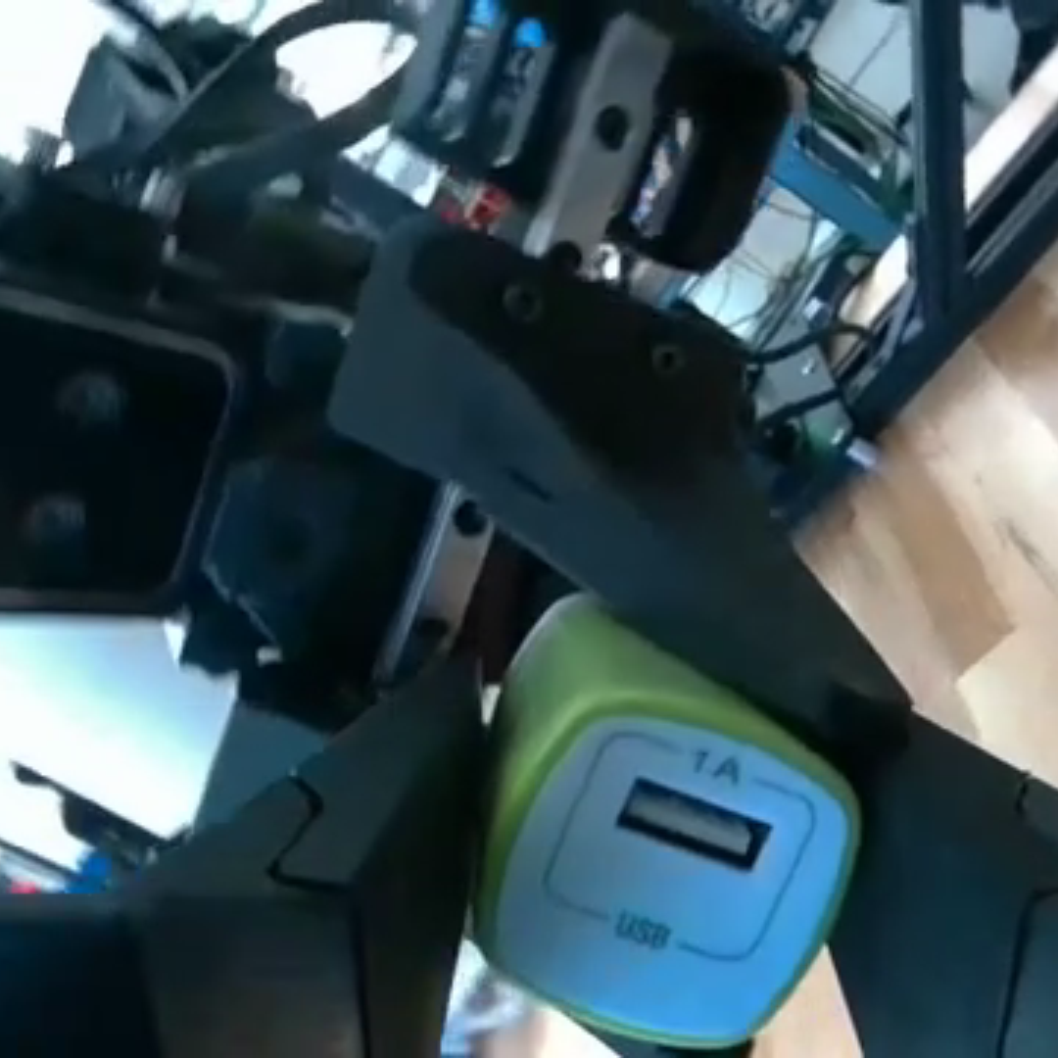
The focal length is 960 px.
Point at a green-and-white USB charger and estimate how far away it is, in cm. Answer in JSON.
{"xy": [665, 853], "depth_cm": 7.7}
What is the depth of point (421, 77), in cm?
13.3
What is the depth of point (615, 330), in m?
0.131
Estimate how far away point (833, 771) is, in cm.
7.8
